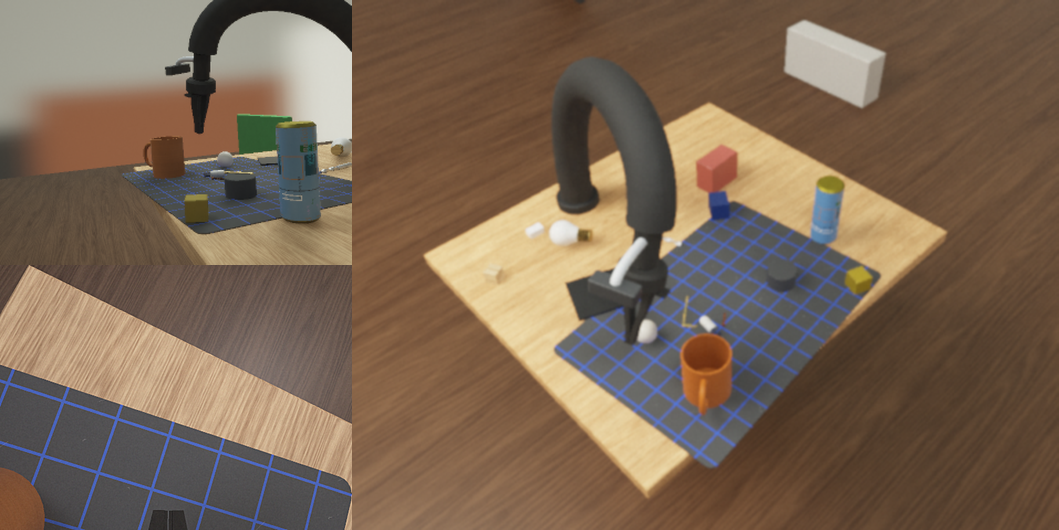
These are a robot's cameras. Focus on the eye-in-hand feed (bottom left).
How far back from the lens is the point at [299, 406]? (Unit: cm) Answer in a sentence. From the lens, the point at [299, 406] is about 26.2 cm away.
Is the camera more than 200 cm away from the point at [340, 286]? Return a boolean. false
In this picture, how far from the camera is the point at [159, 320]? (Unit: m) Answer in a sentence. The z-distance from the camera to the point at [159, 320] is 0.946 m.
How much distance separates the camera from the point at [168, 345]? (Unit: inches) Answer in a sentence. Seen from the camera, the point at [168, 345] lies at a depth of 10.0 in.
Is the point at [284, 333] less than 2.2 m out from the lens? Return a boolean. true
